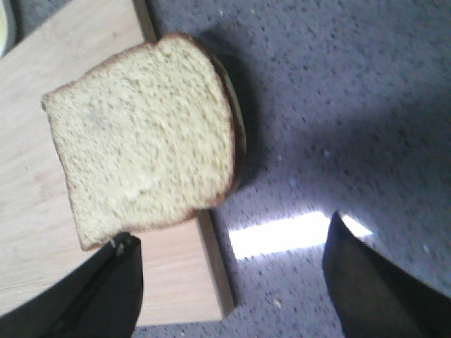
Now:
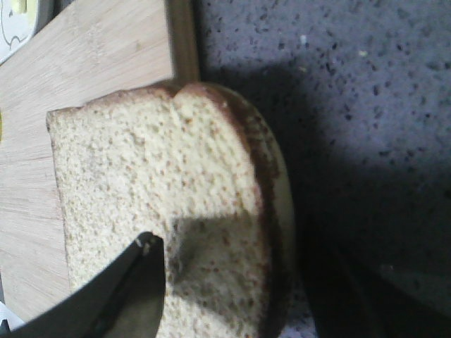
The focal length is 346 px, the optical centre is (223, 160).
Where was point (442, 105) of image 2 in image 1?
[293, 26]
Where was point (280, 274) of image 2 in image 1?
[237, 121]
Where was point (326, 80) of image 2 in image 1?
[238, 30]
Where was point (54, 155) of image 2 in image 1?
[52, 127]
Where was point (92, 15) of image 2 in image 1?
[70, 25]
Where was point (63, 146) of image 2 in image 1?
[60, 115]
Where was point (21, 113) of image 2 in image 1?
out of view
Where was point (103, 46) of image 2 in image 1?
[82, 44]
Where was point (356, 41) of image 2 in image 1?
[248, 6]
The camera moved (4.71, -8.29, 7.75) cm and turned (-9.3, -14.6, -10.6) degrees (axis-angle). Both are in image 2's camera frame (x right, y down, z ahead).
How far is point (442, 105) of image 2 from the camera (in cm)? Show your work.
Match in image 1: (293, 26)
Lens distortion: small
With the camera's turn undone = (293, 26) rotated by (9.3, 14.6, 10.6) degrees = (438, -35)
Parallax in y = -35 - 105 = -140 px
Pixels from centre = -35 - 160 = -195 px
Depth = (focal length * move down - pixels from centre * move ahead) / parallax = (346 * (-8.29) - (-195) * 7.75) / (-140) = (-2868.34 - (-1511.25)) / (-140) = -1357.09 / (-140) = 9.7 cm
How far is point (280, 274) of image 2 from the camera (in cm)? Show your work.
Match in image 1: (237, 121)
Lens distortion: small
With the camera's turn undone = (237, 121) rotated by (9.3, 14.6, 10.6) degrees = (343, 71)
Parallax in y = 71 - 274 = -203 px
Pixels from centre = 71 - 160 = -89 px
Depth = (focal length * move down - pixels from centre * move ahead) / parallax = (346 * (-8.29) - (-89) * 7.75) / (-203) = (-2868.34 - (-689.75)) / (-203) = -2178.59 / (-203) = 10.7 cm
